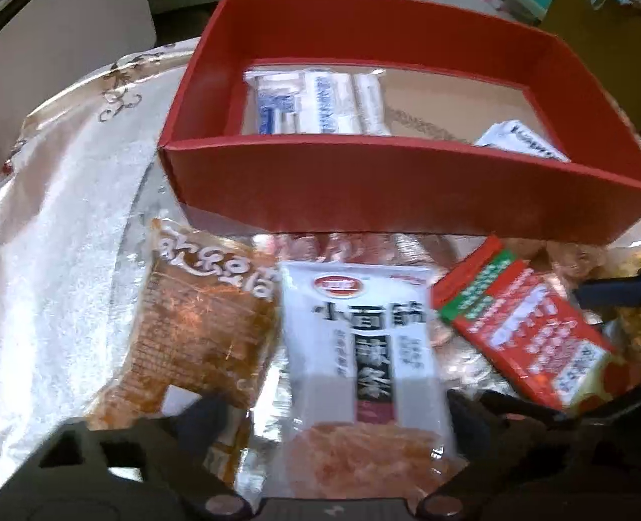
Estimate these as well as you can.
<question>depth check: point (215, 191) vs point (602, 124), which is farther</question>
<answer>point (602, 124)</answer>
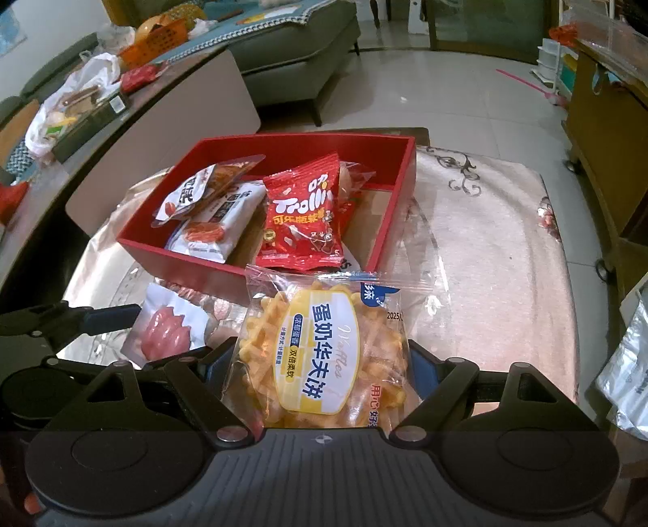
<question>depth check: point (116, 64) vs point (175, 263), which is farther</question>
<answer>point (116, 64)</answer>
